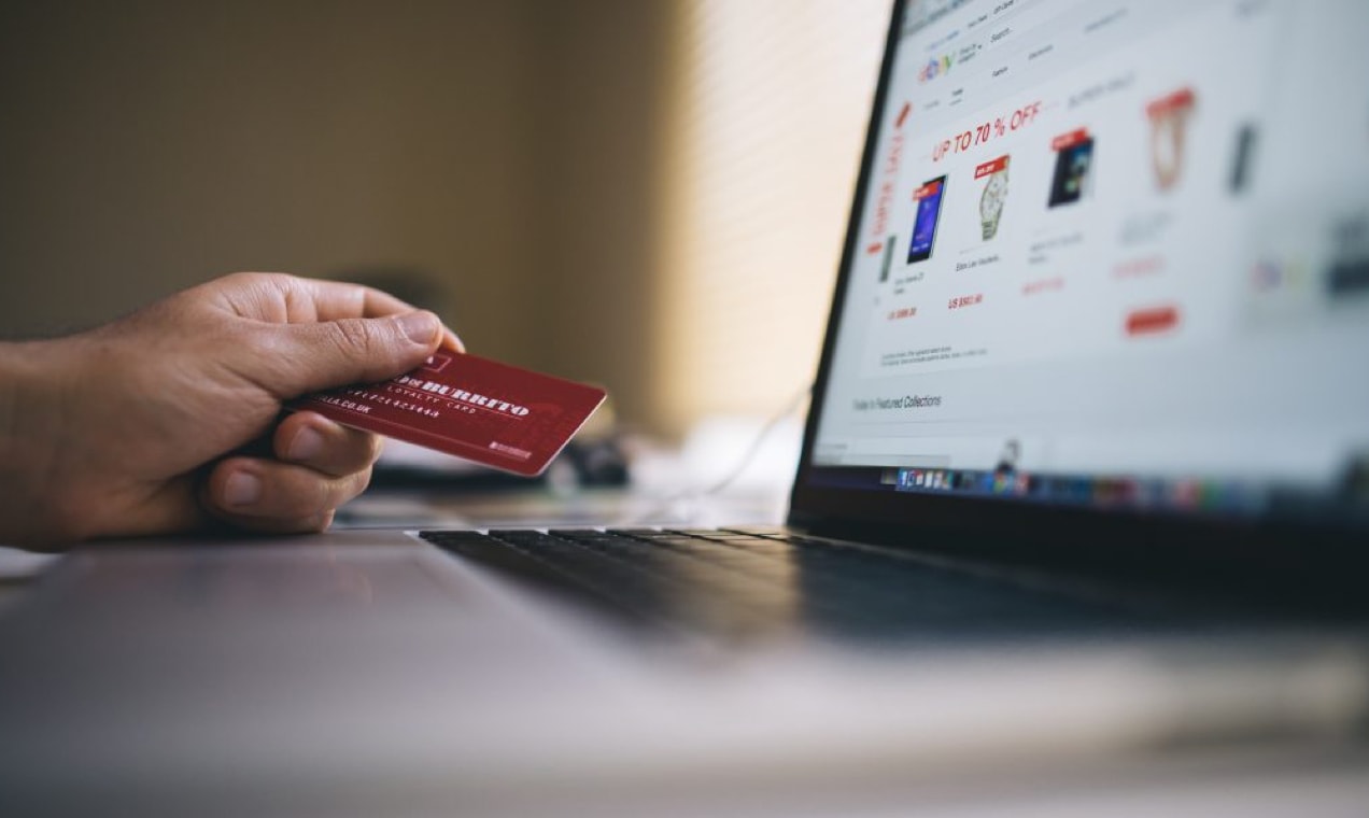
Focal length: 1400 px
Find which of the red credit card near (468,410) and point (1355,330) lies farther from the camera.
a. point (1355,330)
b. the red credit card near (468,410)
b.
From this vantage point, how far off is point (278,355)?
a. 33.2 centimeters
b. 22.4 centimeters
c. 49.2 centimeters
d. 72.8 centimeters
a.
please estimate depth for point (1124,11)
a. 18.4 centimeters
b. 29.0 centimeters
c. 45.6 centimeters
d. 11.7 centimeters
b.
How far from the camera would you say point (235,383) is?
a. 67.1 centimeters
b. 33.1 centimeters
b.
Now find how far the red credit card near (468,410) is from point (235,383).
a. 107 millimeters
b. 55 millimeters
b.
